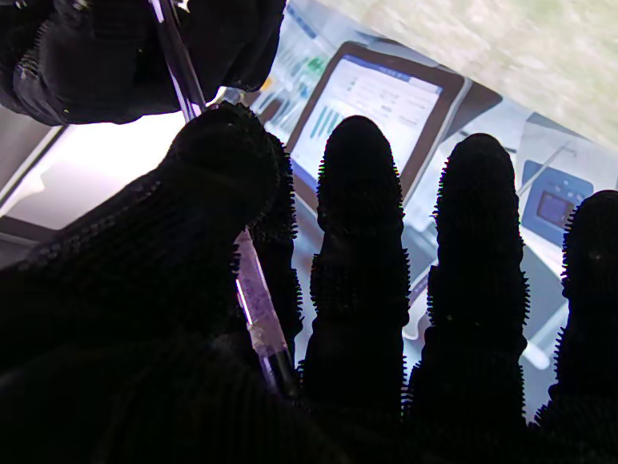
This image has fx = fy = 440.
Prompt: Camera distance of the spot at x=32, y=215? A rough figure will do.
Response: Approx. 136in

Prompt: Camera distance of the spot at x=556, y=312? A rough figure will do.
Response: Approx. 21in

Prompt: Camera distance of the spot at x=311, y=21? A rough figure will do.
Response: Approx. 44in

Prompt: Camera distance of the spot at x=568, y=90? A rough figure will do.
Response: Approx. 18in

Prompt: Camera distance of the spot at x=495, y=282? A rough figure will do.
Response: Approx. 4in

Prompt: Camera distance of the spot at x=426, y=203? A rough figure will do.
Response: Approx. 29in

